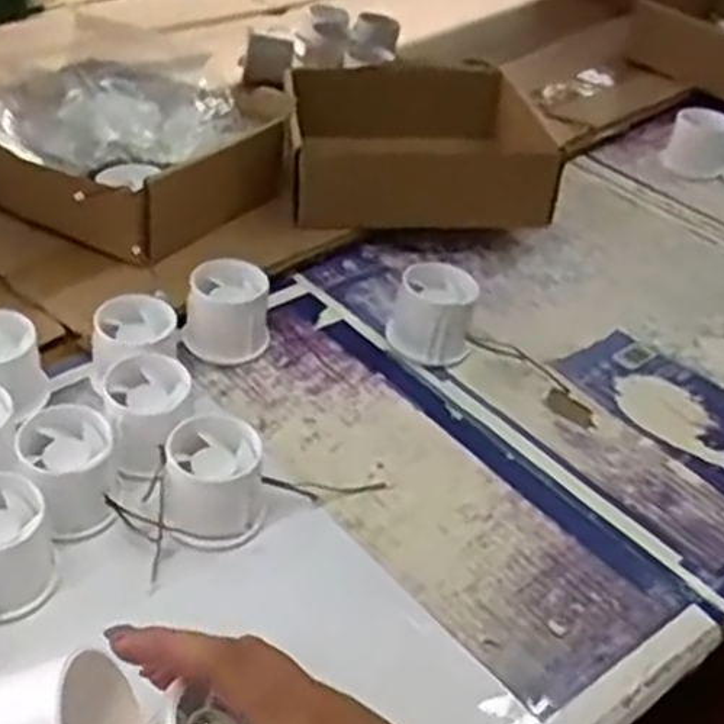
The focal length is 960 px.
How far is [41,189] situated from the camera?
0.701 m

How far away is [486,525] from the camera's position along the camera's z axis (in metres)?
0.560

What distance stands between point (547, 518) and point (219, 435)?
0.638ft

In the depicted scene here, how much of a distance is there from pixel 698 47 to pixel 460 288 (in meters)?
0.576

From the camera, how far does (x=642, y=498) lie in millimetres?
594

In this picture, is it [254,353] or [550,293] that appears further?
[550,293]

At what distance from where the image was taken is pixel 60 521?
50.3 cm

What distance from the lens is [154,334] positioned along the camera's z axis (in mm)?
592

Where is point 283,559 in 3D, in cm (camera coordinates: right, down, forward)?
(-4.3, 10.6, 51.9)

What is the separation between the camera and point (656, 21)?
1080mm

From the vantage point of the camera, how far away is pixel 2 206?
2.408 ft

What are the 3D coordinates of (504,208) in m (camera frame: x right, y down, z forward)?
(0.110, -0.121, 0.762)

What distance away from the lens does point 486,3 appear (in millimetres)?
1370

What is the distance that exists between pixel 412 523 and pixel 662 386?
236mm

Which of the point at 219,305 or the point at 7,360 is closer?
the point at 7,360

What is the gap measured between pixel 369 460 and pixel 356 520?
0.153 ft

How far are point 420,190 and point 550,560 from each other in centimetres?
32.4

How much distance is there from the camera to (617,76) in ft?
3.799

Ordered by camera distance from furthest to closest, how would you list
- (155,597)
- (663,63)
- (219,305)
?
(663,63), (219,305), (155,597)

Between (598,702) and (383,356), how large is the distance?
26.8 centimetres

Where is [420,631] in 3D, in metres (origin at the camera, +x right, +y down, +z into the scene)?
(0.028, 0.137, 0.502)

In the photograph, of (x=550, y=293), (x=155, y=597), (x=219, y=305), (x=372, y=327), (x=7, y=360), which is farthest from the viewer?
(x=550, y=293)
